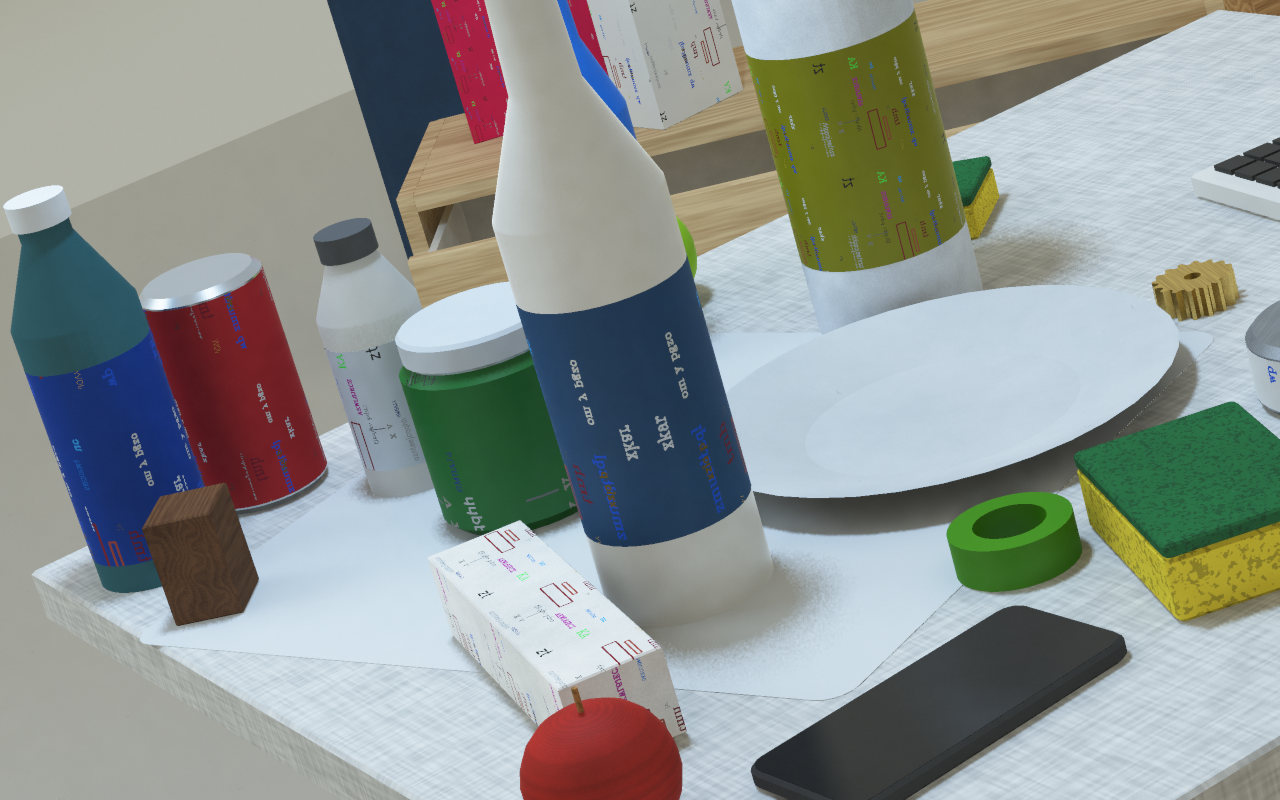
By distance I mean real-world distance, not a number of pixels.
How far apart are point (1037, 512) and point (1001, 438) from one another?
116 millimetres

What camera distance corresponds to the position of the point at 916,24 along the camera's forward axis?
1609 millimetres

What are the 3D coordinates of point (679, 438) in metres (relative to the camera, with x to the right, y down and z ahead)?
(0.017, 0.016, 1.358)

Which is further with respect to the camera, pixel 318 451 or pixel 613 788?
pixel 318 451

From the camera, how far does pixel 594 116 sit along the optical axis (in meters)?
1.33

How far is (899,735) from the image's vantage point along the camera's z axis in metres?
1.22

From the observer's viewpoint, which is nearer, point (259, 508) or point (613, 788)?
point (613, 788)

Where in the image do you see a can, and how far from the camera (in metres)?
(234, 380), 1.622 metres

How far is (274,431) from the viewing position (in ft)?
5.37

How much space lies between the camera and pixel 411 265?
287.2cm

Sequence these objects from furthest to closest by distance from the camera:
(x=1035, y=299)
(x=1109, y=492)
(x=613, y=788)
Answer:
1. (x=1035, y=299)
2. (x=1109, y=492)
3. (x=613, y=788)

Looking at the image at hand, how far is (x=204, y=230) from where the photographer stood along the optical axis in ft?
18.72

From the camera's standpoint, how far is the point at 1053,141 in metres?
1.86

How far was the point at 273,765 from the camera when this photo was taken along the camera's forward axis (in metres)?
3.59

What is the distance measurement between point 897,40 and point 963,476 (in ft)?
0.93

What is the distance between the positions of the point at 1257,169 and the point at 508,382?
437 millimetres

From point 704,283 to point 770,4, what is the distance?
25.4 centimetres

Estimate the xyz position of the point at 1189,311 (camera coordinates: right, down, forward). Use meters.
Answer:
(0.266, -0.043, 1.553)
